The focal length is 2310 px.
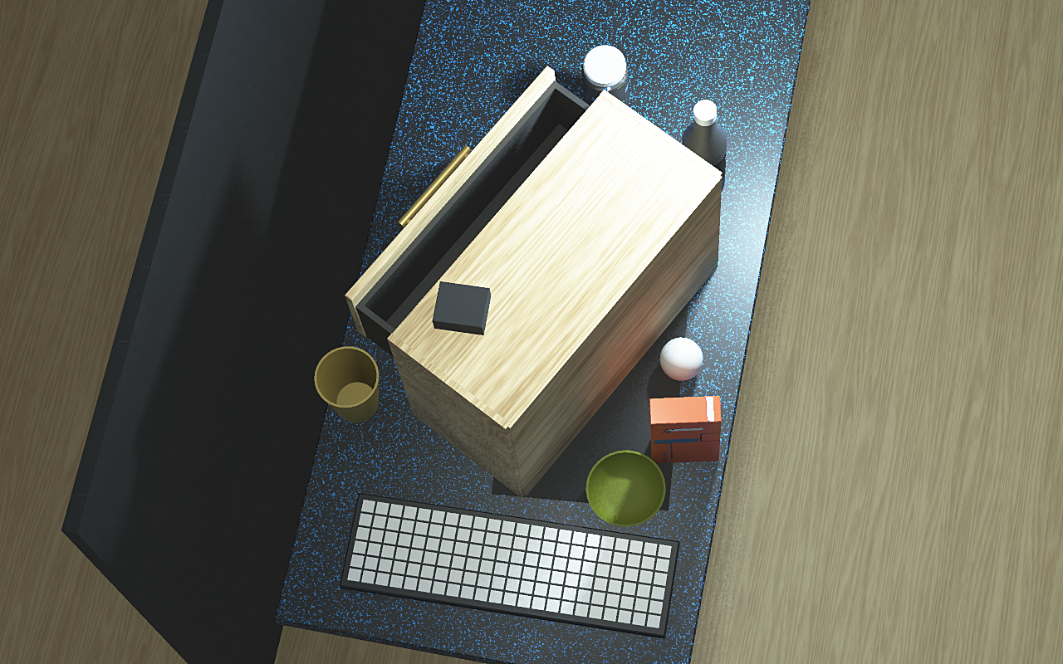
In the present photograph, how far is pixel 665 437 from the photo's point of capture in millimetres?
2988

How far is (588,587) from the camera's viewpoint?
302.6cm

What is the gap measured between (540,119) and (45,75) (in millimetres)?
1670

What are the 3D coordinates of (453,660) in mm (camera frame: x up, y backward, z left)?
(-563, -3961, 133)

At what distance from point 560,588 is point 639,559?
110 mm

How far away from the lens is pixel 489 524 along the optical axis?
306.3cm

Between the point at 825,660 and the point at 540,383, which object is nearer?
the point at 540,383

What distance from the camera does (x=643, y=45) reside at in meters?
3.312

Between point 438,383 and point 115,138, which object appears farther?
point 115,138

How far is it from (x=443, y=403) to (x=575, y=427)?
0.223 m

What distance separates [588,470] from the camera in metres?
3.097

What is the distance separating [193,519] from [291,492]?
62.1 centimetres

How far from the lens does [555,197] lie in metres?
2.906

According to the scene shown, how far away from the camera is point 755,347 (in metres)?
4.124

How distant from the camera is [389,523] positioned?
10.078ft

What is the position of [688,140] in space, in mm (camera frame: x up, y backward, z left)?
(255, -3084, -210)

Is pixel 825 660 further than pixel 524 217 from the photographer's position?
Yes
